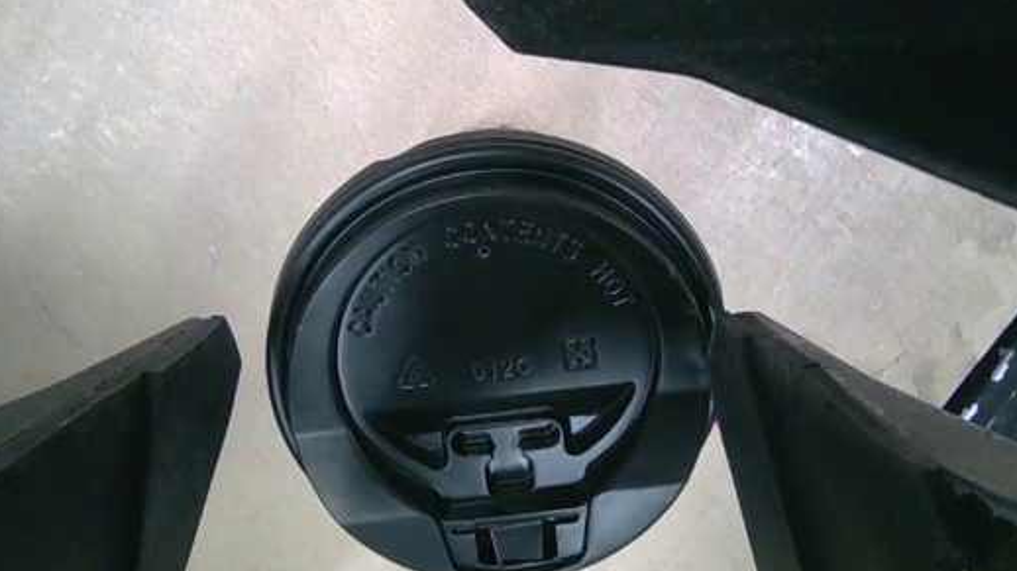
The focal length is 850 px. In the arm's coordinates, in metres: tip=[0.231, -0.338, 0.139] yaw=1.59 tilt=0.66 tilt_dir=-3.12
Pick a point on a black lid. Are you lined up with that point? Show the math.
Black lid: at (491, 316)
Going straight down, the gripper lands at: (476, 324)
Gap right in the picture ≈ 0.003 m
Gap up in the picture ≈ 0.002 m
Picture right, in the arm's axes = (cos(yaw), sin(yaw)) = (cos(1.59), sin(1.59)) = (-0.019, 1.000)
Picture up, in the arm's axes = (-sin(yaw), cos(yaw)) = (-1.000, -0.019)
Move = gap right × picture right + gap up × picture up = 0.003 × (-0.019, 1.000) + 0.002 × (-1.000, -0.019) = (-0.002, 0.003) m
New position = tip + move = (0.231, -0.338) + (-0.002, 0.003) = (0.229, -0.335) m
Length of the move = √((-0.002)² + 0.003²) = 0.004 m
Lined up (within 0.02 m)? 0.004 < 0.02, so yes
